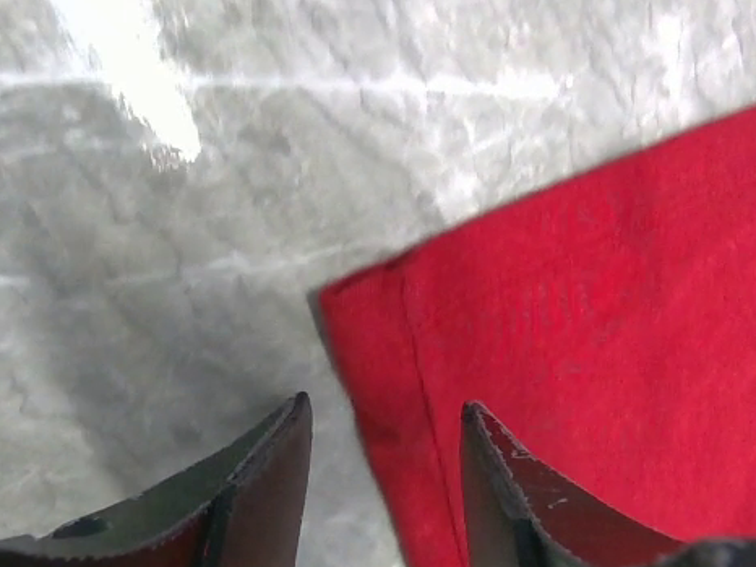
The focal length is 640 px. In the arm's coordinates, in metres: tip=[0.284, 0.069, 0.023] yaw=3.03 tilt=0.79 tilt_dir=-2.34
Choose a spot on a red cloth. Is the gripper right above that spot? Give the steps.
Red cloth: pixel (695, 322)
Where the gripper would land: (357, 395)
Gap right in the image ≈ 0.124 m
Gap up in the image ≈ 0.004 m
Image right, in the arm's axes = (cos(yaw), sin(yaw)) = (cos(3.03), sin(3.03)) = (-0.994, 0.111)
Image up, in the arm's axes = (-sin(yaw), cos(yaw)) = (-0.111, -0.994)
Move = gap right × image right + gap up × image up = 0.124 × (-0.994, 0.111) + 0.004 × (-0.111, -0.994) = (-0.124, 0.010) m
Goal = tip + move = (0.284, 0.069) + (-0.124, 0.010) = (0.160, 0.079) m
Distance to move = √((-0.124)² + 0.010²) = 0.124 m
Lined up (within 0.02 m)? 0.124 ≥ 0.02, so no
